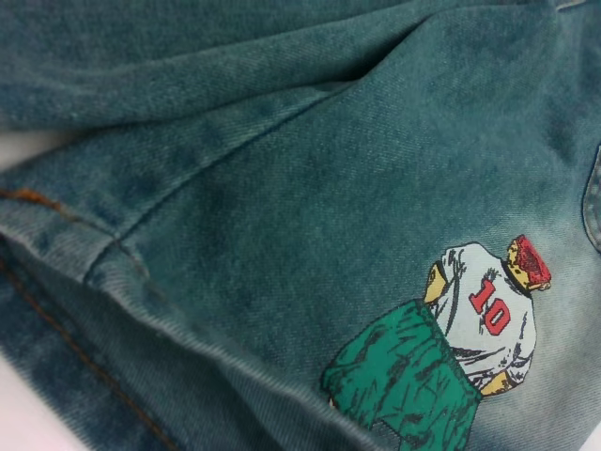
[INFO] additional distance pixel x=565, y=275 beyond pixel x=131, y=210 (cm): 12.6
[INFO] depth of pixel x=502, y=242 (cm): 25.4
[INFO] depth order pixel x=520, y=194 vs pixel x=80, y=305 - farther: pixel x=520, y=194
